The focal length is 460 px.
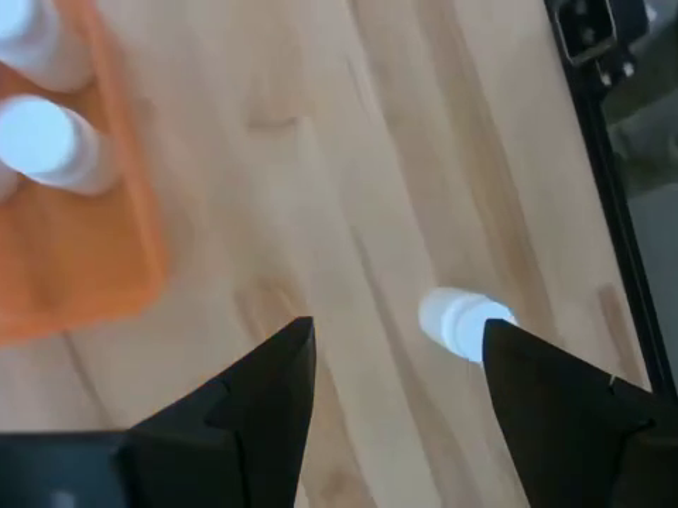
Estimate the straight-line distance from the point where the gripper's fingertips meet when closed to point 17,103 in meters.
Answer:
0.214

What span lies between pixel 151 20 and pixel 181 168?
100mm

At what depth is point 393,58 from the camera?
1.086 ft

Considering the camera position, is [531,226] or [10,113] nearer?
[10,113]

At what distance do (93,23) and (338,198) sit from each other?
7.47 inches

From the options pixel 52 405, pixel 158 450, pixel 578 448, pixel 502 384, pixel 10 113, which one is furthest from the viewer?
pixel 52 405

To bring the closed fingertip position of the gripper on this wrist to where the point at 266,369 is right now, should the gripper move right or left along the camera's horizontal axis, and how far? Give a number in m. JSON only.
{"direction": "left", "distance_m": 0.027}

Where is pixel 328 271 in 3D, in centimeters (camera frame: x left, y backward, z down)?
(0.7, -32.5, 1.3)

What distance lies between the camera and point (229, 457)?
5.5 cm

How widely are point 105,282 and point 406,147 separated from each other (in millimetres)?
225

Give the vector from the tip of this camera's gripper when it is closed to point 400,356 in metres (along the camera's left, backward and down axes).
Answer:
(-0.030, -0.223, 0.055)

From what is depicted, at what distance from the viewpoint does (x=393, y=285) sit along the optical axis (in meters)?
0.331

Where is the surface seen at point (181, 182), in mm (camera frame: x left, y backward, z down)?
(105, -311, -48)

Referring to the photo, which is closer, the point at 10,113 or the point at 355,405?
the point at 10,113

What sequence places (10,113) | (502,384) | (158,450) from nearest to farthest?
(158,450), (502,384), (10,113)

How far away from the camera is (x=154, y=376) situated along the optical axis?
12.14 inches

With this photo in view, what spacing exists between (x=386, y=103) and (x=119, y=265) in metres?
0.215

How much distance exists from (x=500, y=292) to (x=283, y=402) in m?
0.298

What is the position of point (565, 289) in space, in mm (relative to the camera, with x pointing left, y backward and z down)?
(-178, -350, 28)

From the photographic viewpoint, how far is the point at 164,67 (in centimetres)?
31.0

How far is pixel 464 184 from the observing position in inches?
13.32

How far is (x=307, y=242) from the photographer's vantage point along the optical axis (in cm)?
32.3

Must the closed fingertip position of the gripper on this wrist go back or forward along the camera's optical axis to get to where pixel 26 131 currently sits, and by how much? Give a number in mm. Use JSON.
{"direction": "forward", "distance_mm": 108}

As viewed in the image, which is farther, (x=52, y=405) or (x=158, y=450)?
(x=52, y=405)

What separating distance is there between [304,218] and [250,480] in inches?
10.49

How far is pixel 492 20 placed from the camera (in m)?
0.341

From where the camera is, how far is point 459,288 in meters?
0.338
